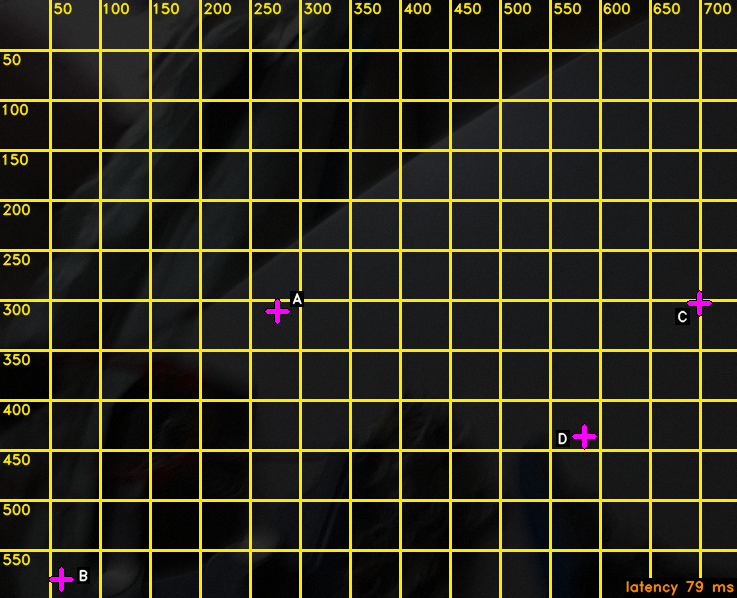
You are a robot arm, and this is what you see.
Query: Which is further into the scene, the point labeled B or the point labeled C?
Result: The point labeled B
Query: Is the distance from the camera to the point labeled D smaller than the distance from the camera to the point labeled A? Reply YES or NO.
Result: YES
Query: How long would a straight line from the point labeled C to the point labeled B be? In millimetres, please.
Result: 732mm
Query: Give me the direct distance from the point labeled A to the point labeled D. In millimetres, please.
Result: 204mm
